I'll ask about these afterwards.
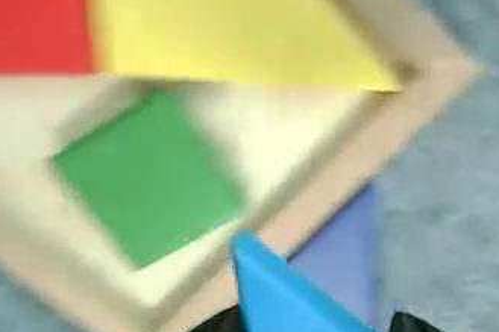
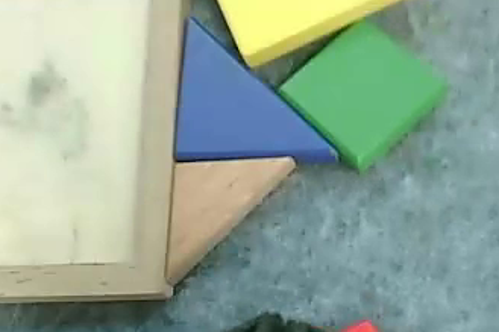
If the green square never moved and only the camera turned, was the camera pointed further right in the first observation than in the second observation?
Yes

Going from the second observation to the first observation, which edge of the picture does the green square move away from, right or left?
Right

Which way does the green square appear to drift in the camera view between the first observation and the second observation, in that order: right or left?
Right

